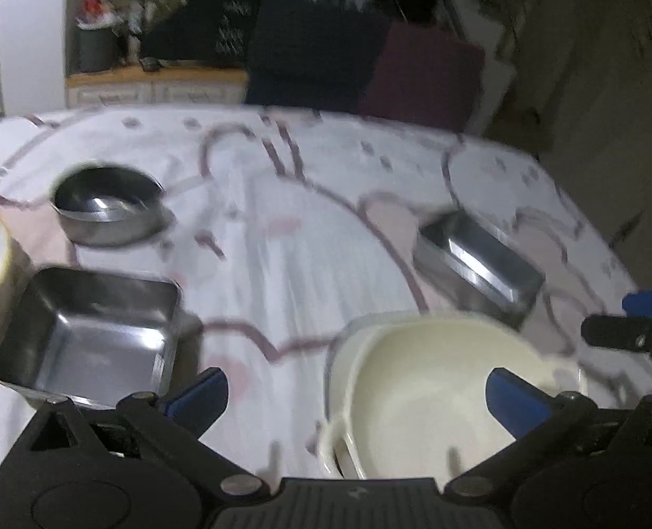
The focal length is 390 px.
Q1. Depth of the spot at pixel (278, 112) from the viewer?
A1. 57.3 cm

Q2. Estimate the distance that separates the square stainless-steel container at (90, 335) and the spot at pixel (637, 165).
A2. 286.0 cm

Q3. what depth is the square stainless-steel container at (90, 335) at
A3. 26.6 cm

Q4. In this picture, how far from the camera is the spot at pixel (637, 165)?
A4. 192.3 cm

